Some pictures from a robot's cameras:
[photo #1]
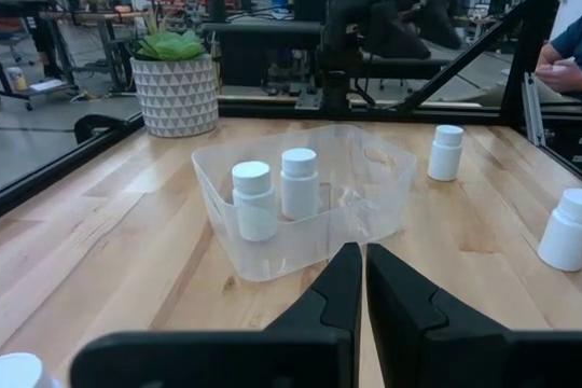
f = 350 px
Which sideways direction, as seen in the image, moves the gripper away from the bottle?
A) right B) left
B
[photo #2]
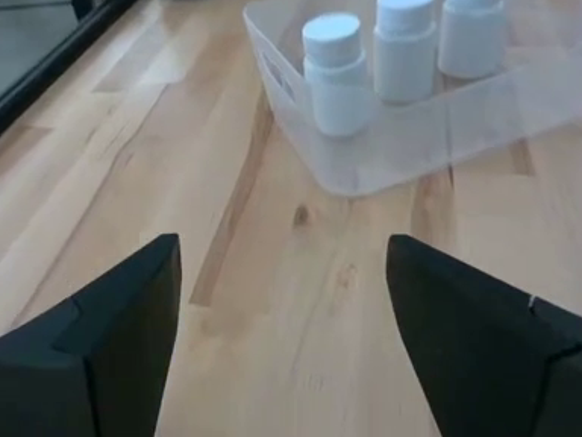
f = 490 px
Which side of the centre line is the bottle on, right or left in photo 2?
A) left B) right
B
